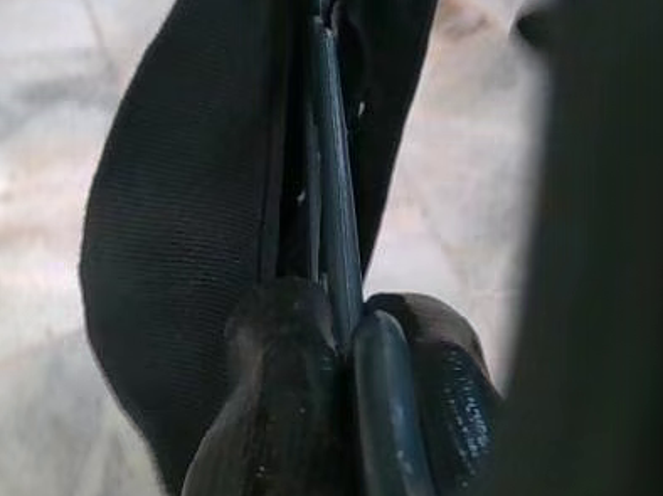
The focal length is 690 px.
z offset pixel (137,236) from pixel (561,414): 6.1 centimetres
camera-to-cloth at (177,170) distance: 12.7 centimetres
distance camera to pixel (4,279): 78.4 centimetres
pixel (456,185) to the cloth at (177,170) straight line: 87.0 centimetres
viewer distance to pixel (211,249): 12.1 centimetres
measured depth of pixel (211,258): 12.1 centimetres
viewer distance to pixel (456,185): 97.0 centimetres
pixel (564,216) depth value: 6.6 centimetres
